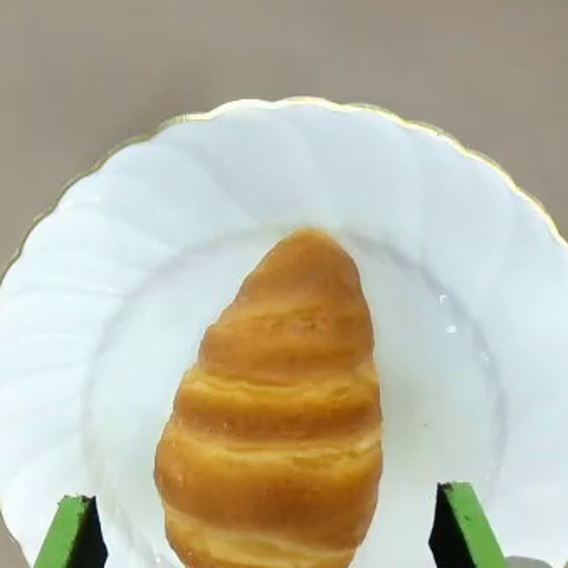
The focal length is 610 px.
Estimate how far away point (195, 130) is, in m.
0.174
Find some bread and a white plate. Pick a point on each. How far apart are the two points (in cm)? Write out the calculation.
Bread: at (273, 436), depth ≈ 16.3 cm
White plate: at (504, 310), depth ≈ 17.5 cm
Difference across the image ≈ 8.1 cm
Depth difference = 17.5 − 16.3 = 1.2 cm
Distance = √(difference across the image² + depth difference²) = √(8.1² + 1.2²) = 8.2 cm
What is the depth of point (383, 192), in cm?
17.3
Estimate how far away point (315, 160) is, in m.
0.173
